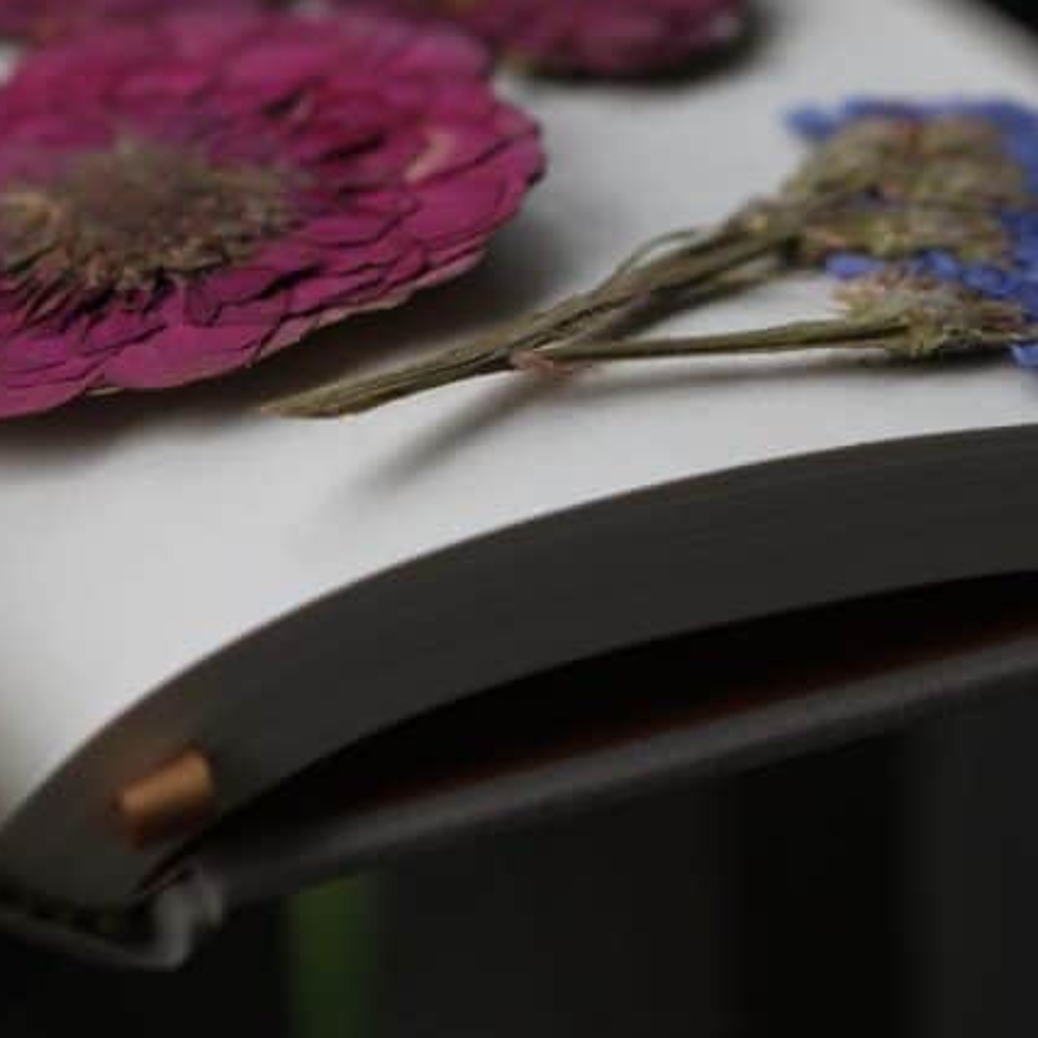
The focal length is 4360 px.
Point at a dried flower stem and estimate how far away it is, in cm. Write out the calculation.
Location: (566, 317)
Edge pixels: (271, 413), (795, 222)
Size in the image = sqrt((795 - 271)^2 + (413 - 222)^2) = 558 px
True size: about 3.9 cm
Distance = focal length * true size / size in the image = 4360 * 3.9 / 558 = 30.5 cm
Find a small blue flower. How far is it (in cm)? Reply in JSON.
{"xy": [1029, 157], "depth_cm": 33.0}
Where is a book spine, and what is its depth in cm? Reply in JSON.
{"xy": [62, 922], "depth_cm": 28.7}
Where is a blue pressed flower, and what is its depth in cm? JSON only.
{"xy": [849, 213], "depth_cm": 32.1}
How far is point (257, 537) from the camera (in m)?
0.289
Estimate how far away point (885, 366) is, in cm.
30.3
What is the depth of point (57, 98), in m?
0.335
